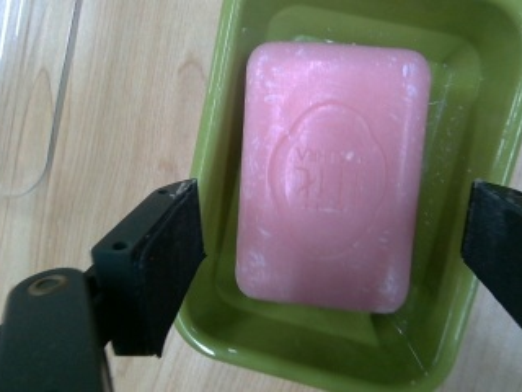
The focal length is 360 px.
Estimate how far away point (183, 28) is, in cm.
13.8
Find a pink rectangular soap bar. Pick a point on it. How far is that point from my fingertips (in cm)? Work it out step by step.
Where the fingertips would meet: pixel (328, 202), depth ~ 11.2 cm
Pink rectangular soap bar: pixel (330, 175), depth ~ 9.4 cm
Ahead = object depth - fingertip depth = 9.4 - 11.2 = -1.8 cm
Right of the fingertips ~ -0.1 cm
Down from the fingertips ~ -0.7 cm
Straight-line distance = sqrt(ahead**2 + right**2 + down**2) = sqrt((-1.8)**2 + (-0.1)**2 + (-0.7)**2) = 1.9 cm
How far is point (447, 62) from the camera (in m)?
0.12
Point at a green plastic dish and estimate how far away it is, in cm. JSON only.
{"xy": [514, 80], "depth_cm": 9.6}
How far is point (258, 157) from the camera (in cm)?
9.8
